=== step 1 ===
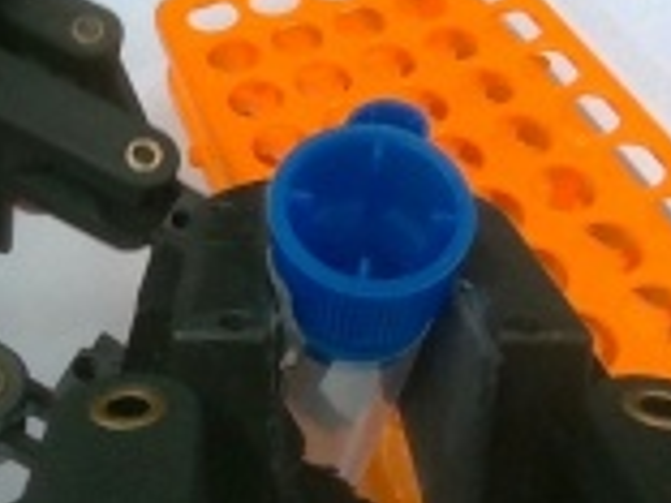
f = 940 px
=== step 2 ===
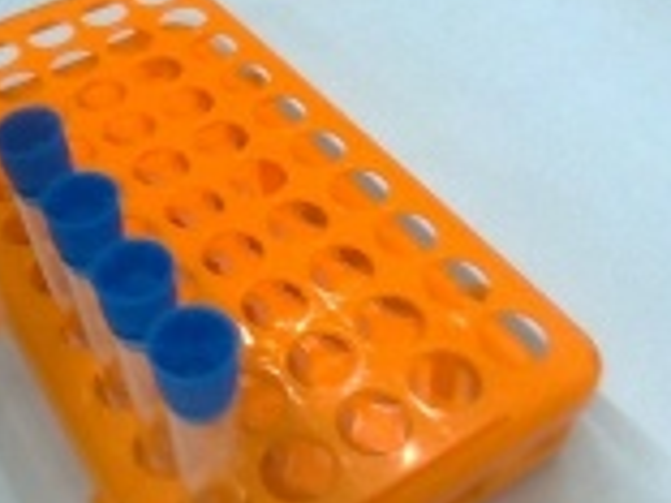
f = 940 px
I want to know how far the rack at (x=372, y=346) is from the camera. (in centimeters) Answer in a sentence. The rack at (x=372, y=346) is at a depth of 25 cm.
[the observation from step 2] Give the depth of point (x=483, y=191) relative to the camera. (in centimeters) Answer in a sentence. The distance between the lens and point (x=483, y=191) is 35 cm.
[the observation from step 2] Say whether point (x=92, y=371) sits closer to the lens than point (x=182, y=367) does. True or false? False.
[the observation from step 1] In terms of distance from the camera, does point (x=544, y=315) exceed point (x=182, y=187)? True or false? False.
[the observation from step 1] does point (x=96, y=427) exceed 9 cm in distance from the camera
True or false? False.
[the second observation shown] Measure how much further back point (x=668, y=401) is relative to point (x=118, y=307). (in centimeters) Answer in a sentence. Depth-wise, point (x=668, y=401) exceeds point (x=118, y=307) by 12 cm.
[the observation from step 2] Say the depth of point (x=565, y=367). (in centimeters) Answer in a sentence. The distance between the lens and point (x=565, y=367) is 24 cm.
